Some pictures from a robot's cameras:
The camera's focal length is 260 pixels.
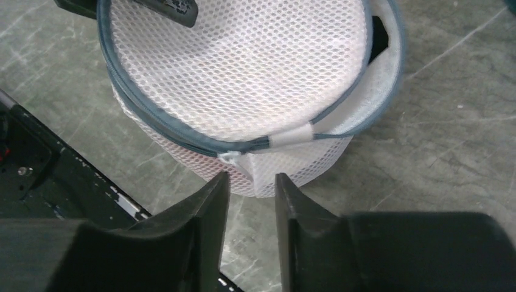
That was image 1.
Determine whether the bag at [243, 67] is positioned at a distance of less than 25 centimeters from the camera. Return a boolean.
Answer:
true
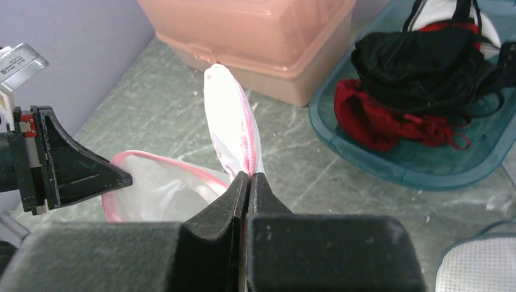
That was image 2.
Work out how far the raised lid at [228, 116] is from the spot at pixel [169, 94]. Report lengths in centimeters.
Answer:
58.4 centimeters
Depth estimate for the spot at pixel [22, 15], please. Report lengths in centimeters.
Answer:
60.8 centimeters
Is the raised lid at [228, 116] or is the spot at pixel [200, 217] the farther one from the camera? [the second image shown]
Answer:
the raised lid at [228, 116]
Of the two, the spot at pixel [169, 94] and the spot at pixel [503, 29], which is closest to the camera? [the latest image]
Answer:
the spot at pixel [503, 29]
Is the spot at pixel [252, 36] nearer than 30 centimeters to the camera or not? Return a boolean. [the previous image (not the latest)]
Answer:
true
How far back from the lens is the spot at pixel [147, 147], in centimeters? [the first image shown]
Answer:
29.9 centimeters
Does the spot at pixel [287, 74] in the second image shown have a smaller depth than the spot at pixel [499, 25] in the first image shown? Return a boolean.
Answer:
false
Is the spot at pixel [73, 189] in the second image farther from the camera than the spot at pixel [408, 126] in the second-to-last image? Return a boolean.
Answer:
true
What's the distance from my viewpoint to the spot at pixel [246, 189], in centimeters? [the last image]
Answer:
11.6 centimeters
